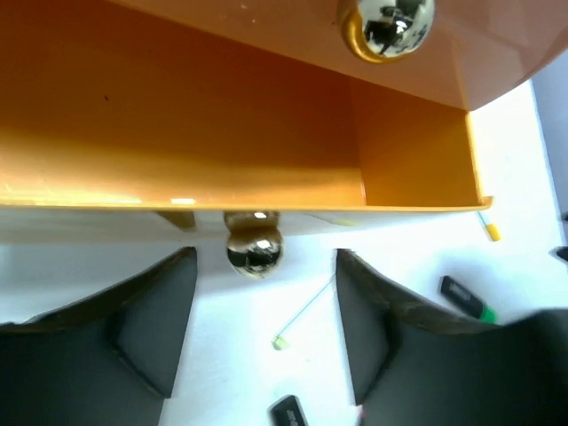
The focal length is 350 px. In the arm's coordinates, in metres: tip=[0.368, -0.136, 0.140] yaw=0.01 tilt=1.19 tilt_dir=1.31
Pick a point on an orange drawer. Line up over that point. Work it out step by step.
Orange drawer: pixel (497, 44)
Where the gripper would land: (264, 255)
Error right in the image ≈ 0.034 m
Error up in the image ≈ 0.062 m
Image right, in the arm's axes = (cos(yaw), sin(yaw)) = (cos(0.01), sin(0.01)) = (1.000, 0.010)
Image up, in the arm's axes = (-sin(yaw), cos(yaw)) = (-0.010, 1.000)
Move = error right × image right + error up × image up = 0.034 × (1.000, 0.010) + 0.062 × (-0.010, 1.000) = (0.033, 0.062) m
New position = tip + move = (0.368, -0.136) + (0.033, 0.062) = (0.401, -0.074) m
Distance to move = √(0.033² + 0.062²) = 0.070 m
Lined up before the move (within 0.02 m)? 0.070 ≥ 0.02, so no
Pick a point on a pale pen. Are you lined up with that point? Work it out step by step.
Pale pen: pixel (280, 343)
Where the gripper would land: (264, 255)
Error right in the image ≈ 0.093 m
Error up in the image ≈ -0.056 m
Image right, in the arm's axes = (cos(yaw), sin(yaw)) = (cos(0.01), sin(0.01)) = (1.000, 0.010)
Image up, in the arm's axes = (-sin(yaw), cos(yaw)) = (-0.010, 1.000)
Move = error right × image right + error up × image up = 0.093 × (1.000, 0.010) + (-0.056) × (-0.010, 1.000) = (0.094, -0.055) m
New position = tip + move = (0.368, -0.136) + (0.094, -0.055) = (0.462, -0.191) m
Distance to move = √(0.094² + (-0.055)²) = 0.109 m
Lined up (within 0.02 m)? 0.109 ≥ 0.02, so no
